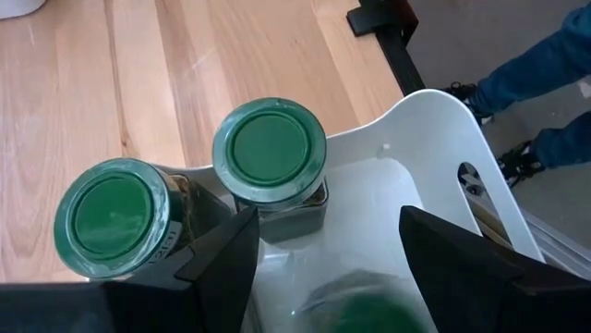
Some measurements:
The point at (247, 216) is at a depth of 0.094 m.
The point at (357, 170) is at a depth of 0.226 m.
The point at (158, 230) is at a depth of 0.111 m.
The point at (422, 200) is at a depth of 0.214 m.
The point at (303, 247) is at a depth of 0.212 m.
The point at (378, 86) is at a depth of 0.251 m.
The point at (357, 170) and the point at (303, 247) are 0.070 m apart.
